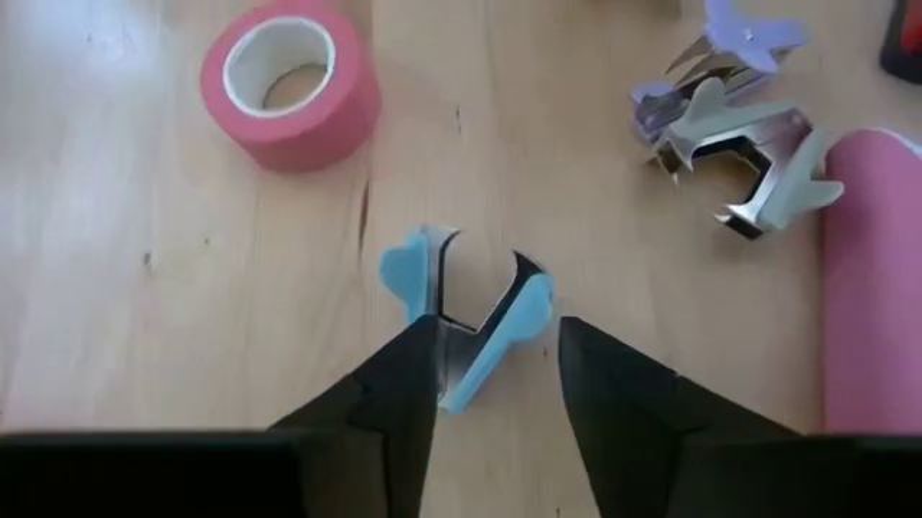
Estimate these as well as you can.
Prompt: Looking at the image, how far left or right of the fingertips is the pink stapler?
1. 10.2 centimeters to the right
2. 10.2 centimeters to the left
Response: 1

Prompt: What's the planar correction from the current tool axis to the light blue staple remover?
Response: 0.6 centimeters to the left, 1.6 centimeters down

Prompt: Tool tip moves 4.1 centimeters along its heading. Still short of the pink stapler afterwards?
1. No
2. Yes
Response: 1

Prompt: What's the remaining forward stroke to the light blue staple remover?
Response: 2.1 centimeters

